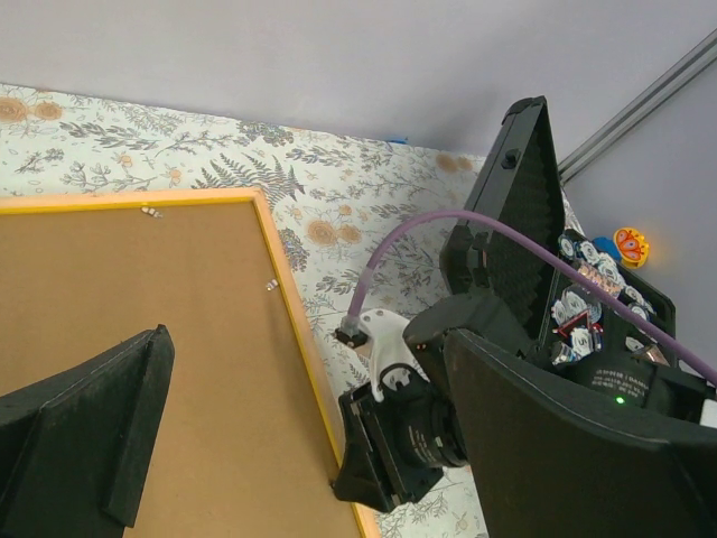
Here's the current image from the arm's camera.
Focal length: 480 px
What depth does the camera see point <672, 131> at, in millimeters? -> Approximately 806 millimeters.
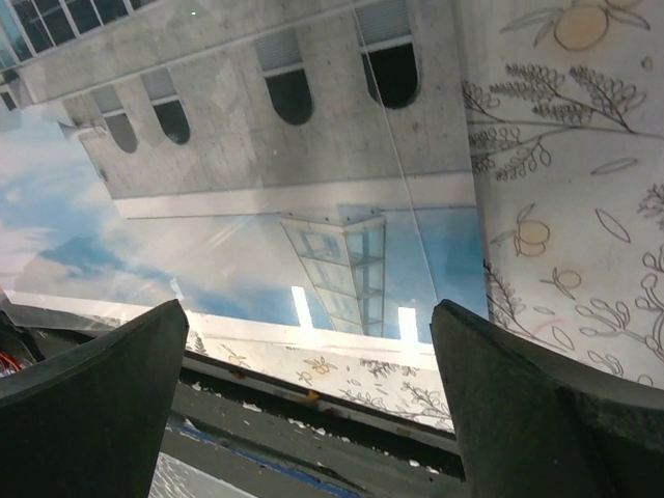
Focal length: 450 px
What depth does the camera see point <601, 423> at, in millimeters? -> Approximately 64 millimeters.
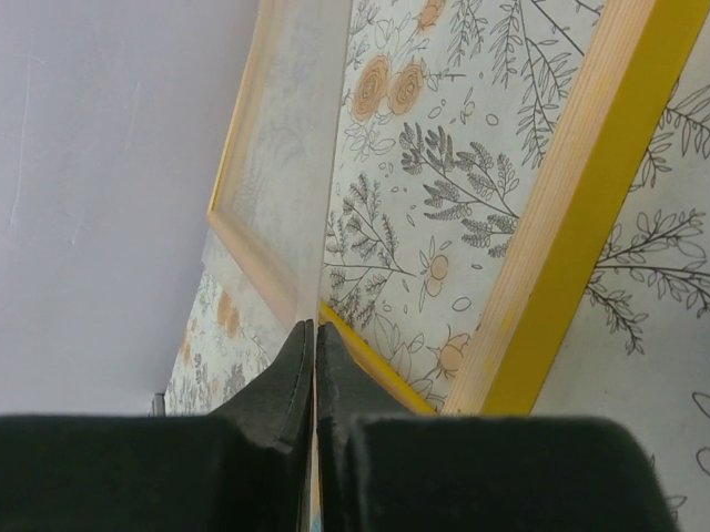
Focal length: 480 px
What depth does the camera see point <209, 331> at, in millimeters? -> Approximately 491 millimeters.
